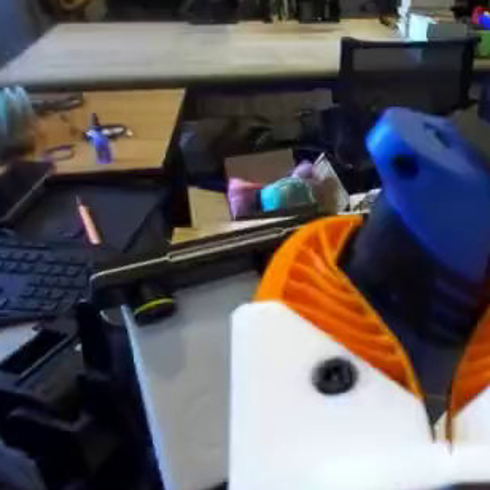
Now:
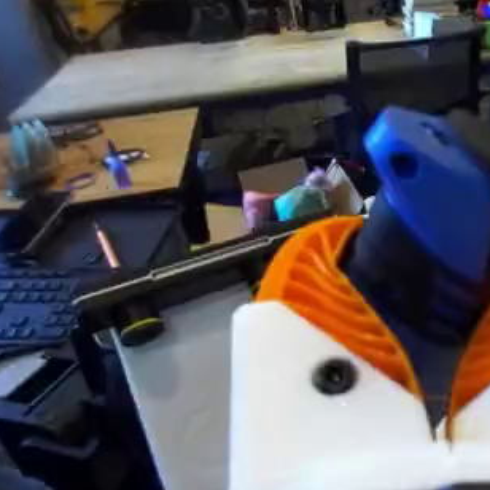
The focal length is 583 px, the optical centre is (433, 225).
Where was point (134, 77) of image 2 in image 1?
[121, 51]
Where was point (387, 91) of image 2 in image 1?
[377, 90]
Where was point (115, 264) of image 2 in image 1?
[96, 241]
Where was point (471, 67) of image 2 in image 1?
[463, 74]
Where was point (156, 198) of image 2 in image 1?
[139, 176]
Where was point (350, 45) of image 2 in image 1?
[345, 40]
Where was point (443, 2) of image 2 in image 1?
[439, 7]
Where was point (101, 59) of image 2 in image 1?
[86, 30]
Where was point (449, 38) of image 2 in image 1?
[444, 44]
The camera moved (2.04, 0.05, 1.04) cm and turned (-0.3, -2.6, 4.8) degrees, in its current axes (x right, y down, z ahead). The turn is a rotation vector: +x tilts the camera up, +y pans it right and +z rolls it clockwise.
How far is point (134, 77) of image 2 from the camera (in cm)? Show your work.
Same point in image 1: (121, 51)
Lens distortion: small
Without the rotation = (121, 51) rotated by (0.3, 2.6, -4.8) degrees = (141, 77)
Parallax in x = 141 - 134 = 7 px, too small to triangulate
Depth ≈ 228.3 cm
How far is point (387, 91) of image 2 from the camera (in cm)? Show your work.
Same point in image 1: (377, 90)
Lens distortion: small
Without the rotation = (377, 90) rotated by (0.3, 2.6, -4.8) degrees = (392, 91)
Parallax in x = 392 - 387 = 5 px, too small to triangulate
Depth ≈ 205.7 cm
